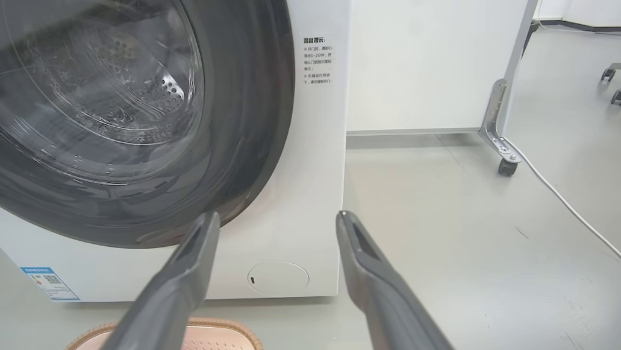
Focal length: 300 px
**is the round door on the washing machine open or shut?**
shut

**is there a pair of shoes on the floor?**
no, there isn't

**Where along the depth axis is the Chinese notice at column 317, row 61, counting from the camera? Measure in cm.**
Approximately 34.6 cm

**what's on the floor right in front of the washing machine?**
a pinkish thing with a tan rim, like a basket or tray, is in front of the washing machine.

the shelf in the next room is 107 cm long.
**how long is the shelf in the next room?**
107 cm

